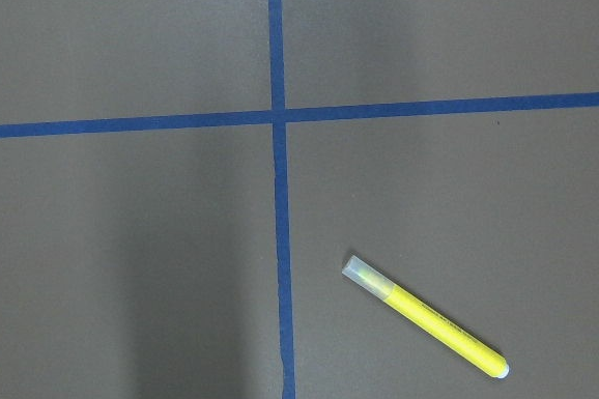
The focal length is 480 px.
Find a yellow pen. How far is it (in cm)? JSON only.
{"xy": [423, 315], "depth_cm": 34.1}
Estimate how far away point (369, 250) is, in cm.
35.4
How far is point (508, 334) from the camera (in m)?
0.346
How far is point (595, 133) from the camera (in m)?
0.344
